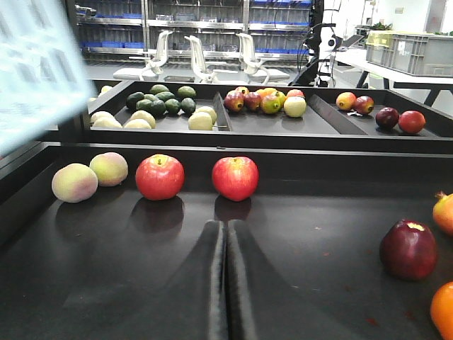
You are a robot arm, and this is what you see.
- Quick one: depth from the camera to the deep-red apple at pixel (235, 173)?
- 27.6 in
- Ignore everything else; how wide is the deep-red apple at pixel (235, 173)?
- 3.8 in
